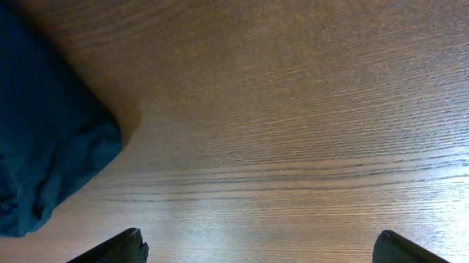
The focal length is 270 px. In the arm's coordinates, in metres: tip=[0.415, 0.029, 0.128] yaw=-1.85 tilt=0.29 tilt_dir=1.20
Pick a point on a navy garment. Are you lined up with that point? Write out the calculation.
Navy garment: at (60, 135)
Spot straight below the gripper: (308, 126)
Offset right in the picture ≈ -0.234 m
Offset up in the picture ≈ -0.021 m
Picture right, in the arm's axes = (cos(yaw), sin(yaw)) = (cos(-1.85), sin(-1.85)) = (-0.276, -0.961)
Picture up, in the arm's axes = (-sin(yaw), cos(yaw)) = (0.961, -0.276)
Move = offset right × picture right + offset up × picture up = -0.234 × (-0.276, -0.961) + (-0.021) × (0.961, -0.276) = (0.044, 0.231) m
Target = tip + move = (0.415, 0.029) + (0.044, 0.231) = (0.459, 0.260) m
Distance to move = √(0.044² + 0.231²) = 0.235 m
Lined up (within 0.02 m)? 0.235 ≥ 0.02, so no
